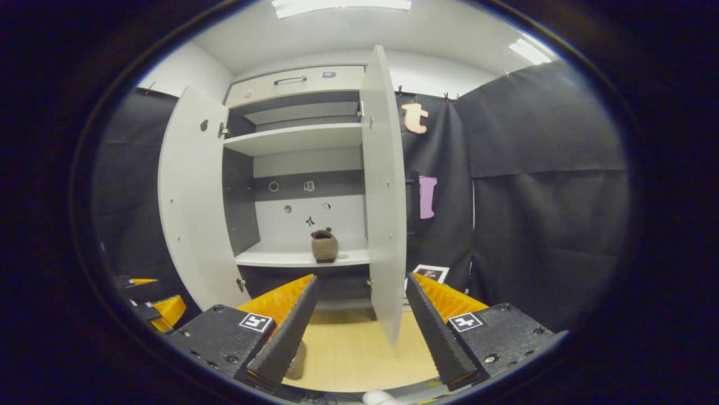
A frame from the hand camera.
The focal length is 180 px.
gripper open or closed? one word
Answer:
open
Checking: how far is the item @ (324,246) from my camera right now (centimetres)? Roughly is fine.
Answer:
~51 cm.
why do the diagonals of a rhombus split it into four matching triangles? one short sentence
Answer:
They bisect each other at right angles, so all four right triangles have the same side lengths.
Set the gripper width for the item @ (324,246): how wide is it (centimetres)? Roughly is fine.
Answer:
~8 cm.
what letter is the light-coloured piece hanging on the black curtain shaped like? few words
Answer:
a lowercase t
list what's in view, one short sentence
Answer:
A white cabinet with open doors, a dark brownish item on its shelf, black curtains, a purple piece and a t-shaped piece on the right, and orange and black gripper fingers.
